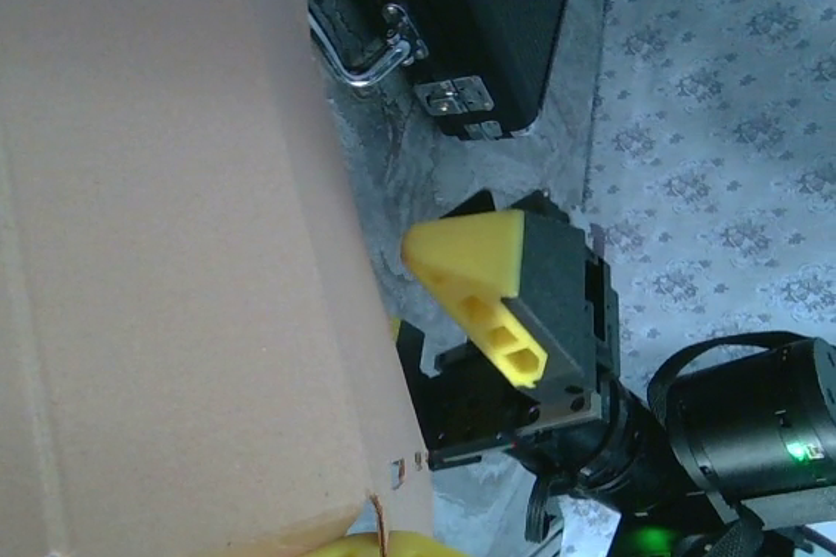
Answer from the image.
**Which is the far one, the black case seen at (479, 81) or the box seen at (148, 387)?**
the black case

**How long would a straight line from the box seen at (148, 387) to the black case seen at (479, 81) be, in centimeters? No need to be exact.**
28 cm

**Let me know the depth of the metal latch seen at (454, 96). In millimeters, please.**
319 mm

